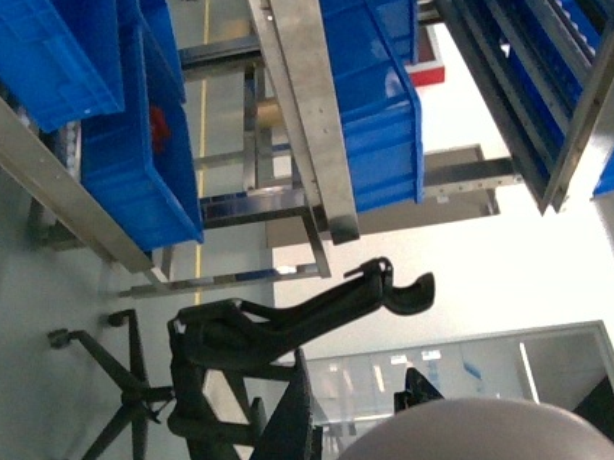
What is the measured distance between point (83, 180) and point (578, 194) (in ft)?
3.664

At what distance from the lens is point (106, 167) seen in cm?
127.6

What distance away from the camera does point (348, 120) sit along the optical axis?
1.145m

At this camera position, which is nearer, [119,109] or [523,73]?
[119,109]

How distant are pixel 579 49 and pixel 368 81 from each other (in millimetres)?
409

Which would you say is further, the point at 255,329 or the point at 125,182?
the point at 255,329

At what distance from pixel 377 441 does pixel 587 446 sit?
0.089 ft

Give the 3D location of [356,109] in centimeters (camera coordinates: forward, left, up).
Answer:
(114.4, -9.6, 23.6)

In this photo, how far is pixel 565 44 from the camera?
1165 mm

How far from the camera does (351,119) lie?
1.145 m

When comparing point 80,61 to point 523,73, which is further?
point 523,73

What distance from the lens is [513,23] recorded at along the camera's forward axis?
1388 mm

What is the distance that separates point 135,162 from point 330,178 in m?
0.431

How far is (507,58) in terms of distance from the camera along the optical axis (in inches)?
60.51

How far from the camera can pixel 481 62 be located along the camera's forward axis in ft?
5.517

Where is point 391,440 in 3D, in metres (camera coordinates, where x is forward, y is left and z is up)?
(0.079, -0.012, -0.029)

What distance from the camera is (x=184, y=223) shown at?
147.7 cm
